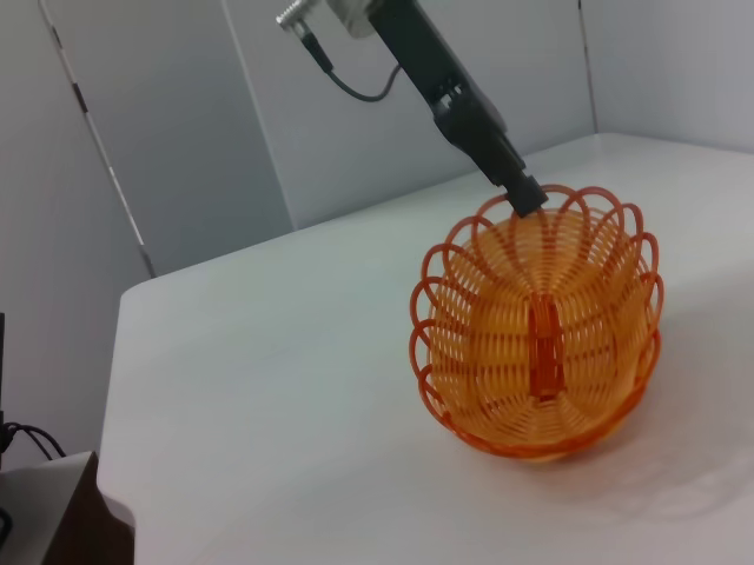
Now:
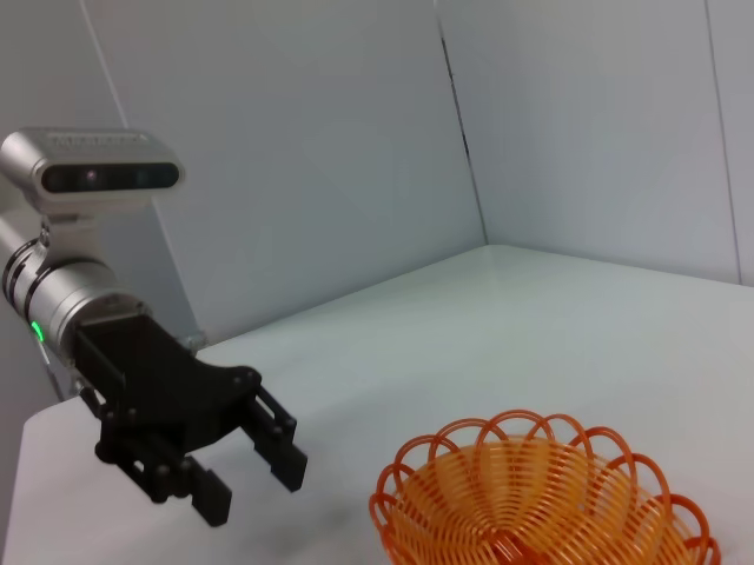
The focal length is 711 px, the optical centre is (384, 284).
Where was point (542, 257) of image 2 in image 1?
[657, 145]
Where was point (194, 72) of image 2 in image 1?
out of view
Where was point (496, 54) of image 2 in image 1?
out of view
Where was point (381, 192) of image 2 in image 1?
[481, 71]
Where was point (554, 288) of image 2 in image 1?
[672, 177]
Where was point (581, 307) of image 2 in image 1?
[705, 196]
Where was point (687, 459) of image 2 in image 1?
out of view
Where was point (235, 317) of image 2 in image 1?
[324, 201]
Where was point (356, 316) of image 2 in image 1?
[450, 203]
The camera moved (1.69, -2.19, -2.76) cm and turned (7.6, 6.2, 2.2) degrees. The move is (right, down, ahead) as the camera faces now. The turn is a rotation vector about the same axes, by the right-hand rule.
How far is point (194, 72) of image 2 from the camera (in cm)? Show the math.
Same point in image 1: out of view, so can't triangulate
Estimated depth ≈ 79.1 cm
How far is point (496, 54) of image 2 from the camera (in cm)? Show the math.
Same point in image 1: out of view, so can't triangulate
Estimated depth ≈ 81.4 cm
